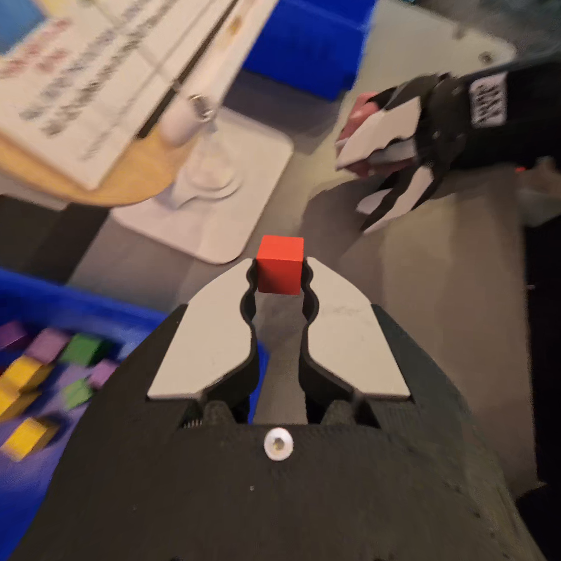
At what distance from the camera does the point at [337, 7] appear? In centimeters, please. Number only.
42.4
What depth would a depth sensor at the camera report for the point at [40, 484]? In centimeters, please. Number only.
20.3
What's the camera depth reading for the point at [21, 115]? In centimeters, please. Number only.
9.0
